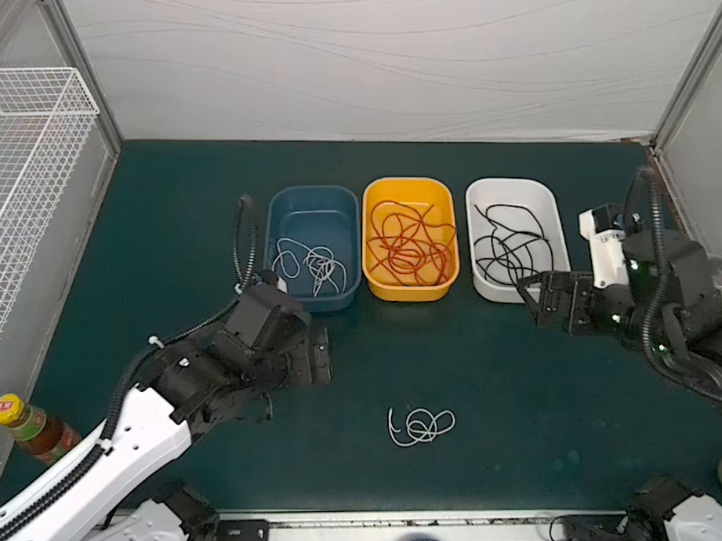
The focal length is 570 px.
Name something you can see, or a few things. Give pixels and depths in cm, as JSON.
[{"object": "clear measuring cup", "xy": [718, 265], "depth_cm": 82.3}, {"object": "yellow plastic bin", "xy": [411, 226], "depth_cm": 108.3}]
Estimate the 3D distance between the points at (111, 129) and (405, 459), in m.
0.875
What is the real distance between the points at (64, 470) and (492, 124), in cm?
101.8
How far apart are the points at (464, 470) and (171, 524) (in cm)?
40.1
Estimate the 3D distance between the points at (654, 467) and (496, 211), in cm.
48.6
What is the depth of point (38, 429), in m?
0.722
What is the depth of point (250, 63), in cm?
109.8
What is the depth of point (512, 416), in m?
0.866
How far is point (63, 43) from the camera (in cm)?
103.5
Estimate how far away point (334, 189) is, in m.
1.076
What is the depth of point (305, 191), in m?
1.068
